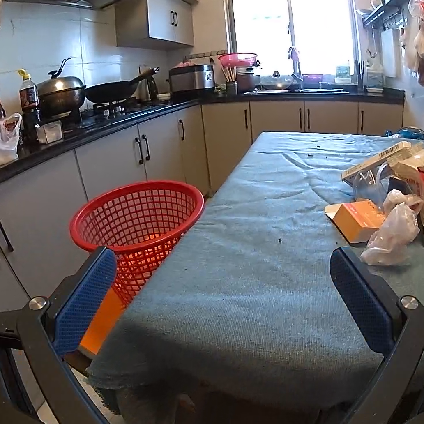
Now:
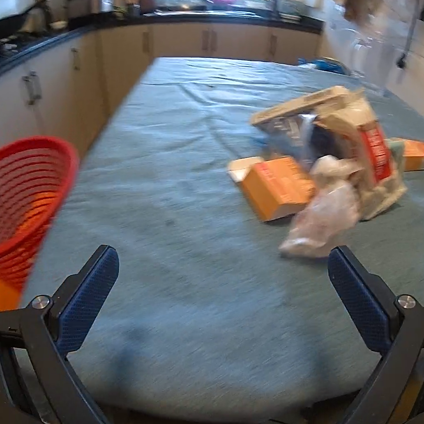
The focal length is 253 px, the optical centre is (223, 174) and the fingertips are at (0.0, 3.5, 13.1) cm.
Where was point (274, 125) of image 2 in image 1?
[358, 178]
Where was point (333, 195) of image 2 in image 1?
[395, 211]
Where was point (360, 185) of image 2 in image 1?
[421, 215]
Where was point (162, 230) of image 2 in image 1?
[272, 245]
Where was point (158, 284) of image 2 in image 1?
[267, 277]
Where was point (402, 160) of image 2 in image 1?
out of view
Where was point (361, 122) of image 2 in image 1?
[421, 165]
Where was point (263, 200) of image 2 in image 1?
[347, 229]
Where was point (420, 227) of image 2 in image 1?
out of view
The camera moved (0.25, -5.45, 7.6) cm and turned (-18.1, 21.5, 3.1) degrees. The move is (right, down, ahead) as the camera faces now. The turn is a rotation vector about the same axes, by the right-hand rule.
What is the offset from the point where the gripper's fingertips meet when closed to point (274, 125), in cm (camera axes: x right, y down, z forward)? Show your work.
Match in image 1: (358, 178)
Lens distortion: noticeable, but triangulation still works here
Without the rotation = (358, 178) rotated by (18.1, -21.5, -3.1) degrees = (253, 95)
Shift in y = 95 - 125 = -30 px
Pixels from centre = 95 - 174 = -79 px
Depth = (focal length × move down - pixels from centre × move ahead) / shift = (253 × (-5.45) - (-79) × 7.6) / (-30) = (-1378.85 - (-600.4)) / (-30) = -778.45 / (-30) = 25.9 cm
Right of the camera ≈ 5.4 cm
Down from the camera ≈ -5.2 cm
From the fingertips = (right, down, depth) - fingertips = (5.4, -5.2, 25.9) - (0.0, 3.5, 13.1) = (5.4, -8.7, 12.8) cm
Would the fingertips close on that exact spot? no
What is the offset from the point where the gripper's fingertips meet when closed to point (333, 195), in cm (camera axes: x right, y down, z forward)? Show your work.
Match in image 1: (395, 211)
Lens distortion: too large to triangulate
Depth ≈ 16.1 cm
Right of the camera ≈ 7.5 cm
Down from the camera ≈ 1.4 cm
From the fingertips = (right, down, depth) - fingertips = (7.5, 1.4, 16.1) - (0.0, 3.5, 13.1) = (7.5, -2.1, 3.0) cm
Would the fingertips close on that exact spot? no
